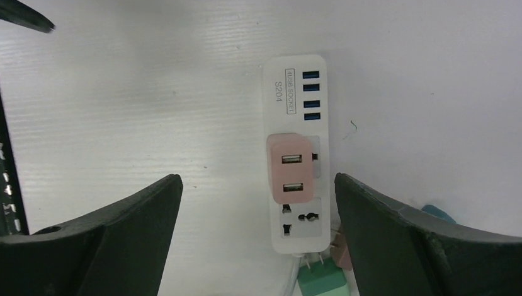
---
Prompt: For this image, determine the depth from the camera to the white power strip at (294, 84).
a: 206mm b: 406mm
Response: a: 206mm

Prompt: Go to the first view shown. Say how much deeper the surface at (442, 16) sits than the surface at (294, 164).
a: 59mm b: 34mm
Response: a: 59mm

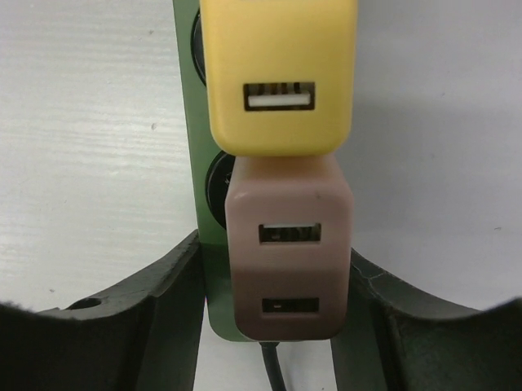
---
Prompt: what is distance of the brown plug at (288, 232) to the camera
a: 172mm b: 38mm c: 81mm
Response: c: 81mm

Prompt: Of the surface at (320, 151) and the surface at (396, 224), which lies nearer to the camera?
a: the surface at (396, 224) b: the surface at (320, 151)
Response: b: the surface at (320, 151)

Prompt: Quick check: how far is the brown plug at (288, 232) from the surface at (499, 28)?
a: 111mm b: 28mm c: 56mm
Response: a: 111mm

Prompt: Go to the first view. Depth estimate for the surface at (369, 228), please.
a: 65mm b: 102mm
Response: b: 102mm

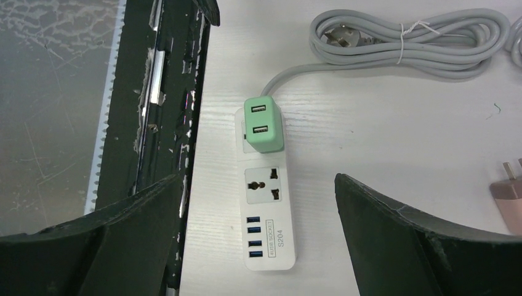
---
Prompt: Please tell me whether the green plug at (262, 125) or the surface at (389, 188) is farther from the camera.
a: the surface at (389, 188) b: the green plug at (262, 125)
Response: a: the surface at (389, 188)

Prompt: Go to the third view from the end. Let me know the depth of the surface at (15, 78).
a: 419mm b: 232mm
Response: b: 232mm

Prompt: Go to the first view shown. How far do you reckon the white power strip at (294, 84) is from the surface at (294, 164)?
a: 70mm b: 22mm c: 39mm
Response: a: 70mm

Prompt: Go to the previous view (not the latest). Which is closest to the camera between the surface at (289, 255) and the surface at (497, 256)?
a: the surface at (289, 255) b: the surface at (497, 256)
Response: a: the surface at (289, 255)

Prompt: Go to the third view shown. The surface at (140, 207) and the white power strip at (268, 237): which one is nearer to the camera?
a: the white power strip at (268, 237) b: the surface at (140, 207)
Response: b: the surface at (140, 207)

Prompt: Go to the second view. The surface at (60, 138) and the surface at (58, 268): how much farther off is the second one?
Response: 24mm

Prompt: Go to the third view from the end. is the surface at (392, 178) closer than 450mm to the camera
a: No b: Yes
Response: b: Yes

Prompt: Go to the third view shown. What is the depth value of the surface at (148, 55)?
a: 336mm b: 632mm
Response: a: 336mm

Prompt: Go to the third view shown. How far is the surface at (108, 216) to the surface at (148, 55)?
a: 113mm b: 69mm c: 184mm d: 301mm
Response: d: 301mm

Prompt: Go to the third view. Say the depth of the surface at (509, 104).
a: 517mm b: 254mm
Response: b: 254mm

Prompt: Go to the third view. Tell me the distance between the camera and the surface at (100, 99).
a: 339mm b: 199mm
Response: a: 339mm

